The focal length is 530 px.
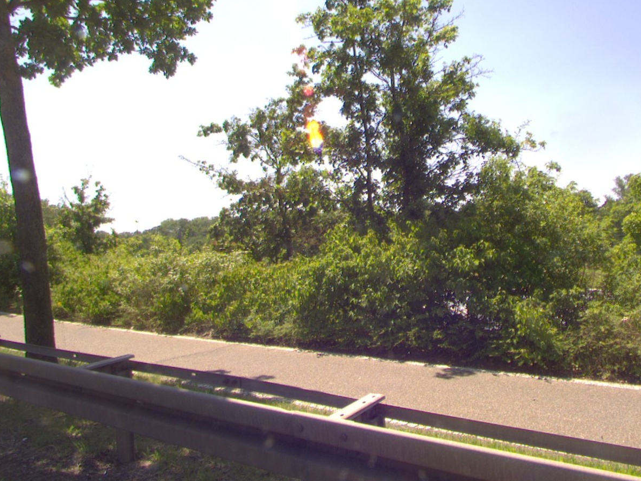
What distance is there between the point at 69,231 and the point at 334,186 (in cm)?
1278

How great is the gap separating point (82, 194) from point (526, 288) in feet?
60.1

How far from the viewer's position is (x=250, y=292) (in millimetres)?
9171

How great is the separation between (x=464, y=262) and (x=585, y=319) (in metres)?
1.59

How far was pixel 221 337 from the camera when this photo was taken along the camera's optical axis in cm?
824

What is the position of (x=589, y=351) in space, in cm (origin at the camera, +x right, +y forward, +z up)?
(280, 533, -110)

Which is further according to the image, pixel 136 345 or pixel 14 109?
pixel 136 345

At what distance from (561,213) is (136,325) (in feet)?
23.8

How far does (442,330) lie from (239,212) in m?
10.9

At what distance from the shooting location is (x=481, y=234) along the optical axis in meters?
6.53

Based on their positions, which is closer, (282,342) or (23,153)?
(23,153)

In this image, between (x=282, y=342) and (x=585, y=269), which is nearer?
(x=585, y=269)

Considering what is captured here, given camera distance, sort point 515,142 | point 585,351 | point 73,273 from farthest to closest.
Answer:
point 73,273, point 515,142, point 585,351

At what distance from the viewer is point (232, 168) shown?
16830 mm

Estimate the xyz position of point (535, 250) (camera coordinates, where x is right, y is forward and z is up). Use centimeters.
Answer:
(269, 647, -12)

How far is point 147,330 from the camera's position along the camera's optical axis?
9280 millimetres

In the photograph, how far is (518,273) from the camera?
22.5ft

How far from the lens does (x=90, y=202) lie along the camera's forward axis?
2161 cm

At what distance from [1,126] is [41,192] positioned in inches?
27.7

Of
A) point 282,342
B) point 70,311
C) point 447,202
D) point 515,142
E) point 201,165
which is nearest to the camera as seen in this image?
point 282,342

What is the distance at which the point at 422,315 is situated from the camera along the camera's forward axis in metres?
6.71

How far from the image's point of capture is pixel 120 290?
1054 cm

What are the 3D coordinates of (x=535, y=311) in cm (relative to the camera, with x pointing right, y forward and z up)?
(236, 566, -75)
